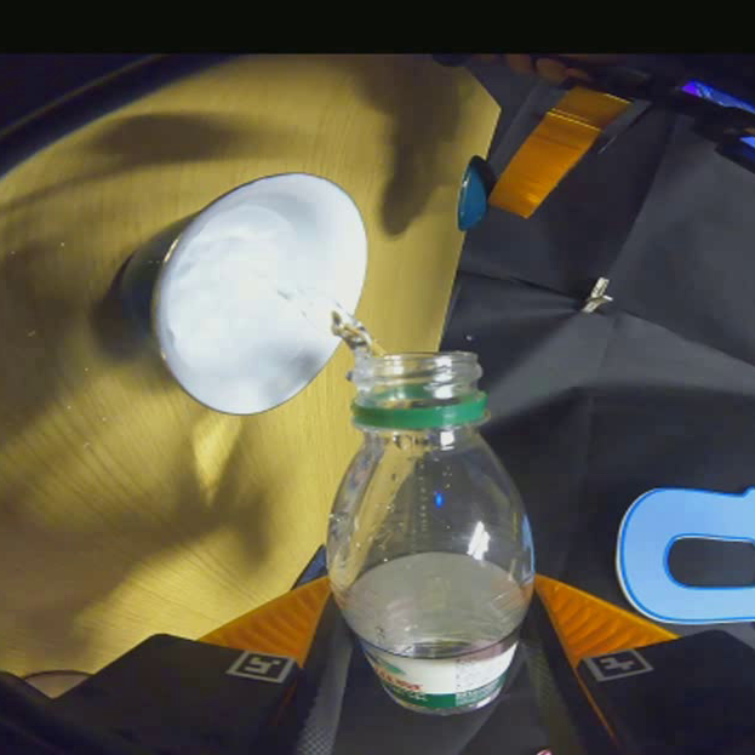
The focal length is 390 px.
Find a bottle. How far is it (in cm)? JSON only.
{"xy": [429, 550], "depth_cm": 8.8}
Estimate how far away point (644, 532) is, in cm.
47.5
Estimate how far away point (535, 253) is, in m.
0.630
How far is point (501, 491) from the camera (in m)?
0.095
